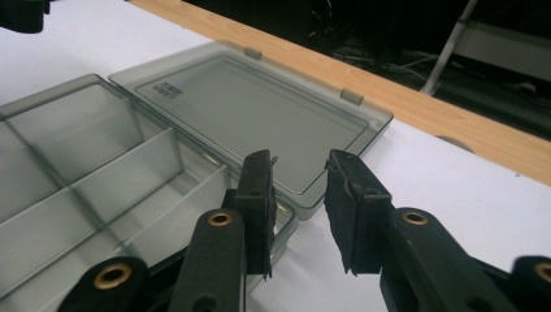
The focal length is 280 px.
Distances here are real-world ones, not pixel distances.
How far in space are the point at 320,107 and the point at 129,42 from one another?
0.25 meters

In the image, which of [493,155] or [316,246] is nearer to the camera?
[316,246]

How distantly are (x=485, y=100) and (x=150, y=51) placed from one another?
1776 millimetres

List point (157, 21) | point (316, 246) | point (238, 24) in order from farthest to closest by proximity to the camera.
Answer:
1. point (238, 24)
2. point (157, 21)
3. point (316, 246)

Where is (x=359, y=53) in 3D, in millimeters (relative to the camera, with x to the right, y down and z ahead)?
(544, -658, 1816)

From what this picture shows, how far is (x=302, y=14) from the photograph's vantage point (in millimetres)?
1373

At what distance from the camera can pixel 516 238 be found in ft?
0.60

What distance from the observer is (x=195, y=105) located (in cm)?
26.1

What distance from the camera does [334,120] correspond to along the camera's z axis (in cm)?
25.7

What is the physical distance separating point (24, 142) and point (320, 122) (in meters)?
0.21

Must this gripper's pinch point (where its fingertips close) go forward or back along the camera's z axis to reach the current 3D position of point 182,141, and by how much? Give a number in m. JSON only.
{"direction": "forward", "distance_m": 0.066}

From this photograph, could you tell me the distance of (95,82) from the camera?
20.8 cm

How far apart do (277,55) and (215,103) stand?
15.7 centimetres

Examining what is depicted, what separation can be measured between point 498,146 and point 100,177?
0.34 metres

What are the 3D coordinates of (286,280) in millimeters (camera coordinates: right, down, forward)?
(7, 70, 158)

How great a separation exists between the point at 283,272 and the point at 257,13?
1444 millimetres

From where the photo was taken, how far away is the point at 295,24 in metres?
1.41

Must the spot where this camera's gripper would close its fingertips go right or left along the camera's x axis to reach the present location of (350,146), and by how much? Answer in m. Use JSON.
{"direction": "right", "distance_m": 0.053}

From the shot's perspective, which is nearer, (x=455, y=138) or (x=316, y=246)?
(x=316, y=246)

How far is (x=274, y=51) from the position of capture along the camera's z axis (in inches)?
15.31

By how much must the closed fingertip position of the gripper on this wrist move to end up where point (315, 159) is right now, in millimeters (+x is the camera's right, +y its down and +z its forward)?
(23, -4, 109)

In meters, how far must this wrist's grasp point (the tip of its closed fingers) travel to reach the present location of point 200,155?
0.08

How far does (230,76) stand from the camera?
0.30 metres

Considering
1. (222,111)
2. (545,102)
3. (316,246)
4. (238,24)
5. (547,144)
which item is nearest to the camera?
(316,246)

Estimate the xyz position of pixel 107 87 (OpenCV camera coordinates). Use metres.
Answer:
(-0.121, -0.049, 0.202)

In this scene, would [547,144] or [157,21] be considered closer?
[547,144]

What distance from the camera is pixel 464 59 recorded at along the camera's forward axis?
1667 mm
